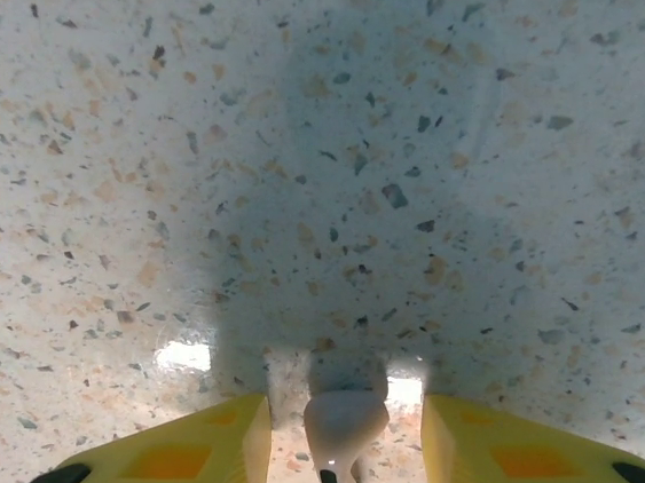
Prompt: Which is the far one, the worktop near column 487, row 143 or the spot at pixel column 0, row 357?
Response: The spot at pixel column 0, row 357 is the farther one.

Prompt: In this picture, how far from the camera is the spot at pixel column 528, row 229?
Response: Roughly 0.076m.

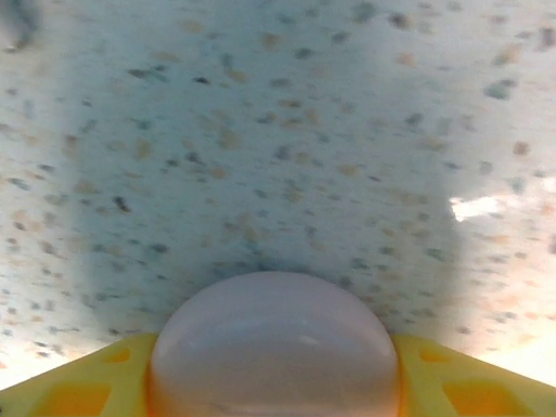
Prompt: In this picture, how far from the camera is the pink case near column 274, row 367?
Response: Roughly 0.073m.

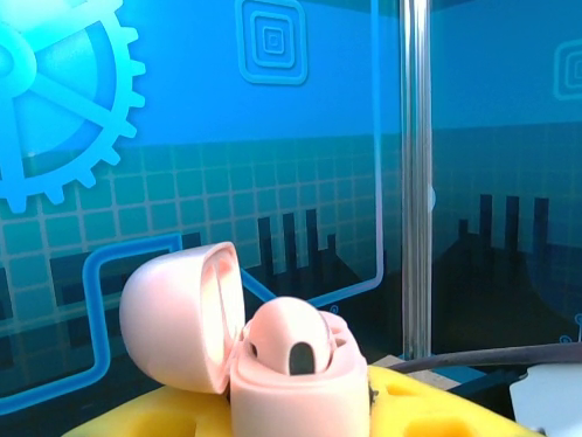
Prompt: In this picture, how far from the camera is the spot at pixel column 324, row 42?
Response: Roughly 0.673m.

